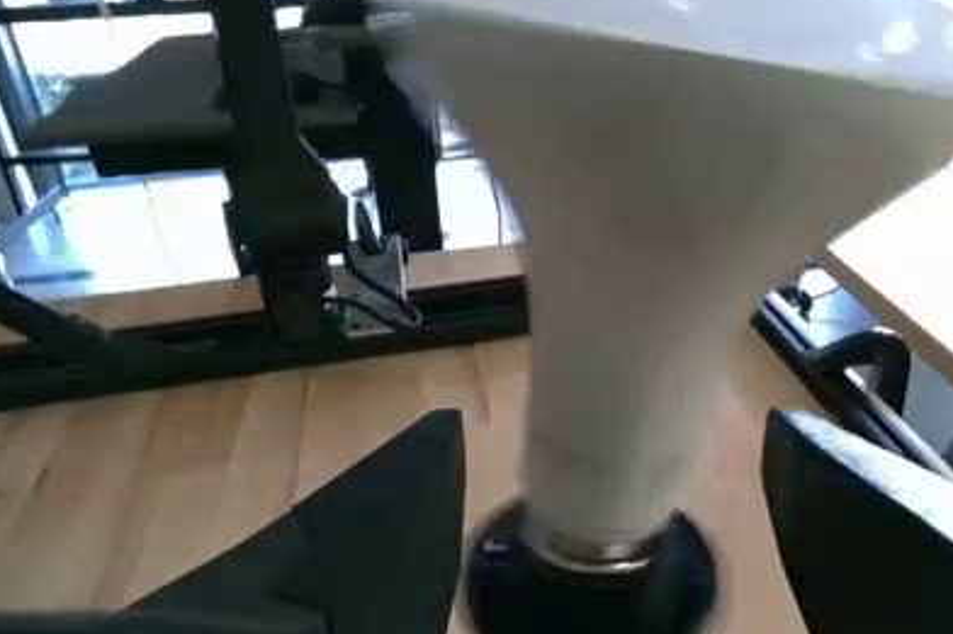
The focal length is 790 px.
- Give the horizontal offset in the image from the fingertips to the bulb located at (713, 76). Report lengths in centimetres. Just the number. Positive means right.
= +0.8
